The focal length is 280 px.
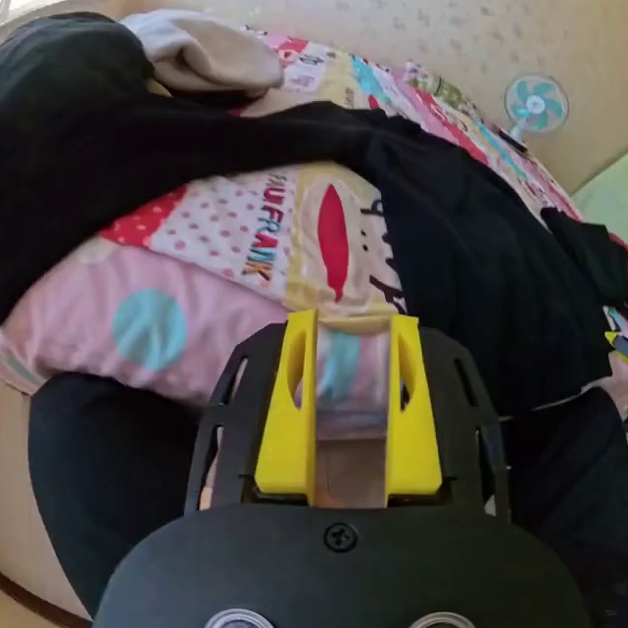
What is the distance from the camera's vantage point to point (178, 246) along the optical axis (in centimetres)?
26.0

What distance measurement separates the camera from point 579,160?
1.487m

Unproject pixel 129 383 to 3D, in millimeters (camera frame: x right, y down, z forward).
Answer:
(-196, 70, 253)

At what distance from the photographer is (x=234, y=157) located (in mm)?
334

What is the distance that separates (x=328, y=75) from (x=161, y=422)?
3.945 feet

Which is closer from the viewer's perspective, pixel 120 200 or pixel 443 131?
pixel 120 200

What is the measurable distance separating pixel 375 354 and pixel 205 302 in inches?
7.18

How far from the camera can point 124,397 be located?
25.6 cm

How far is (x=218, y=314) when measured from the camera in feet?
0.831

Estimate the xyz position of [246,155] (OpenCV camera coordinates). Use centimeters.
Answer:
(-9.9, -21.7, 34.3)

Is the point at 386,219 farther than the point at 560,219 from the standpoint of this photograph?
No

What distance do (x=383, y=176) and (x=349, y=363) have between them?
324 mm

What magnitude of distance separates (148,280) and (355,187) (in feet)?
1.096

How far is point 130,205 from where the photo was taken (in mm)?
268

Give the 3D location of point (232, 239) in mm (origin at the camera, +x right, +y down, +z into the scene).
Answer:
(-88, -79, 286)

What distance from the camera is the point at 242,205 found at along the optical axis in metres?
0.319

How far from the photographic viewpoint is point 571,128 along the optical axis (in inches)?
51.24

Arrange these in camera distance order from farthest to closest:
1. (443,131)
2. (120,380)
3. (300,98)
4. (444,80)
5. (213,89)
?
(444,80), (443,131), (300,98), (213,89), (120,380)

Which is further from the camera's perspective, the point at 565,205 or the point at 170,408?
the point at 565,205

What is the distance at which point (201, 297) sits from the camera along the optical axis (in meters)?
0.253

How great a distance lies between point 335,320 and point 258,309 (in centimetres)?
8.0

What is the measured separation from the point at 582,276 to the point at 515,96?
1613 mm

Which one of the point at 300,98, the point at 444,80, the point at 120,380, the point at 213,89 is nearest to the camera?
the point at 120,380
